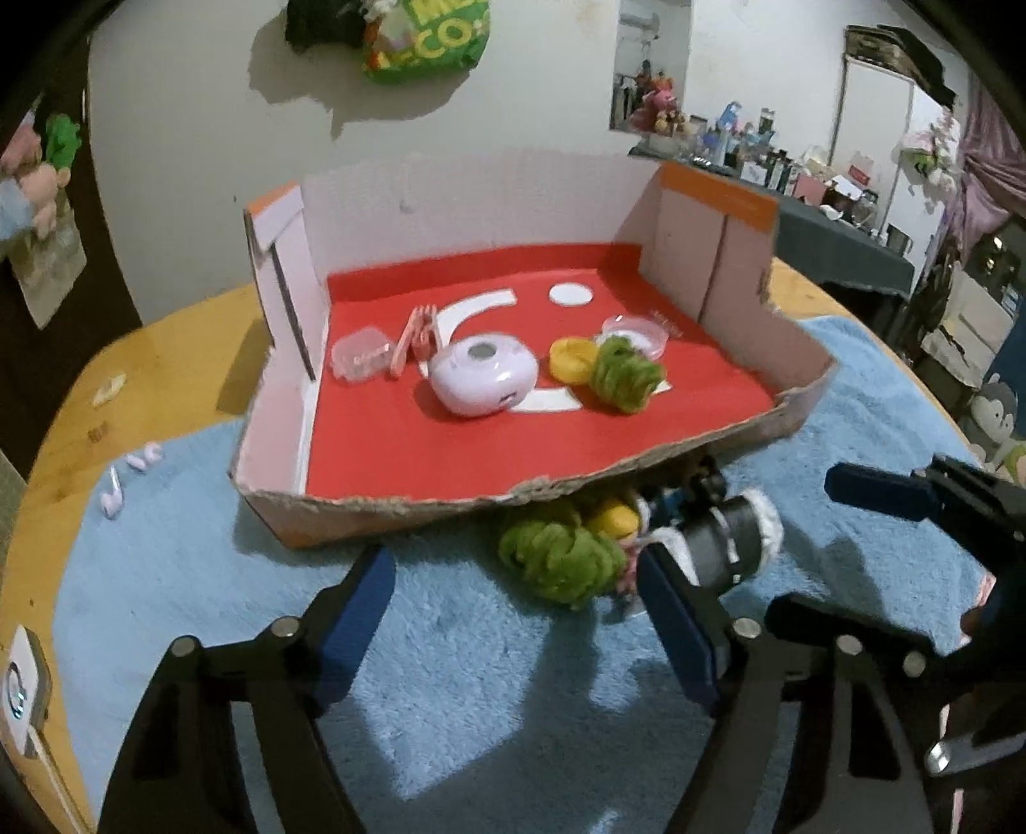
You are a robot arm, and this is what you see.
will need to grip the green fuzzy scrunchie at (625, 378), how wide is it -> Approximately 0.031 m
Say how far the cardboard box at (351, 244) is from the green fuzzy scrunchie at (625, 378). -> Approximately 0.210 m
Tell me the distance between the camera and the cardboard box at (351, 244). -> Approximately 0.237 m
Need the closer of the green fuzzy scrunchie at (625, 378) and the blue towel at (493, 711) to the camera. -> The blue towel
